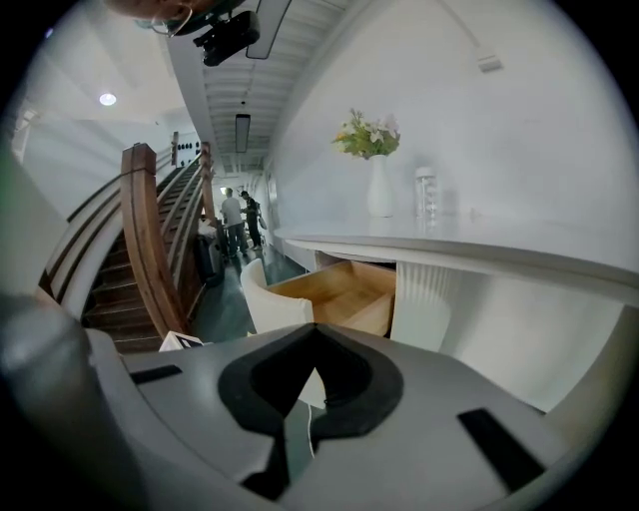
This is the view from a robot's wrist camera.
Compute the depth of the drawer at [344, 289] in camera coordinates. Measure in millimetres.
about 463 mm
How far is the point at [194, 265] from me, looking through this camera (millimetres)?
about 1526 mm
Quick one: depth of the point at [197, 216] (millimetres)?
about 1797 mm
